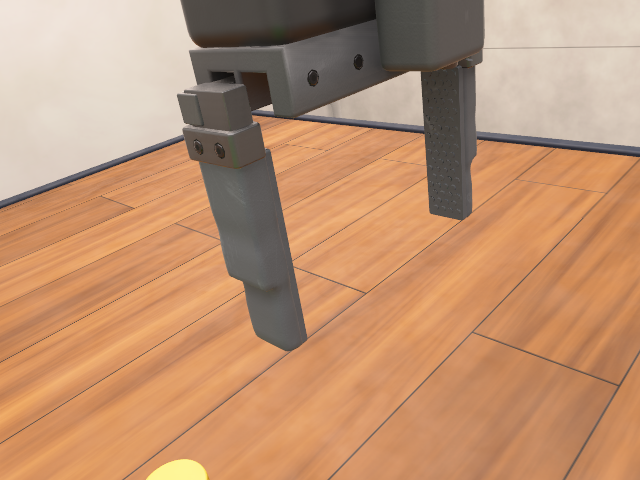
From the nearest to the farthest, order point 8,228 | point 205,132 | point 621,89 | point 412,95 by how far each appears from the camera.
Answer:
point 205,132 → point 8,228 → point 621,89 → point 412,95

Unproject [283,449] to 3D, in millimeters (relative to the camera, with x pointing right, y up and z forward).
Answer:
(-26, -152, 393)

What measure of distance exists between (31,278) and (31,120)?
813 mm

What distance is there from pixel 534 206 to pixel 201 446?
48.9cm

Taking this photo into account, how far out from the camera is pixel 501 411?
0.395 m

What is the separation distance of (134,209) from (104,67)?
76.6 cm

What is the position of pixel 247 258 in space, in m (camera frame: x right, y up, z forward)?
(-0.024, -0.006, 0.179)

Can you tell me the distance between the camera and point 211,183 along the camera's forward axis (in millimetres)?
174

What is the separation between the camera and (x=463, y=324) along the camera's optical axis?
1.610 feet

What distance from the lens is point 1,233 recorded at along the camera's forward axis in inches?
33.84

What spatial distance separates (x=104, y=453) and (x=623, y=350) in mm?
414

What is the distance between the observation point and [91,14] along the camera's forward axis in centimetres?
139.8

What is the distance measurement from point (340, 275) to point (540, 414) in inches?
10.37

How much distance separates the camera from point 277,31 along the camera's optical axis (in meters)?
0.147

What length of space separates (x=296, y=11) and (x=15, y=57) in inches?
55.35

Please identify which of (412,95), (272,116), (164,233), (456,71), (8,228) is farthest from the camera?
(412,95)

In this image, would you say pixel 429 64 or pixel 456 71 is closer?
pixel 429 64

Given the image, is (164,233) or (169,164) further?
(169,164)

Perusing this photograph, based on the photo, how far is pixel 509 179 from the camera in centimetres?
76.2

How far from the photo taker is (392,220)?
70.0 cm

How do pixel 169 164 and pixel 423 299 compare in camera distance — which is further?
pixel 169 164

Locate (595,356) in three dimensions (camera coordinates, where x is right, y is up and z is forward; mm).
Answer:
(219, -93, 431)

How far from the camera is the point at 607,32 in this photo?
4.453 feet
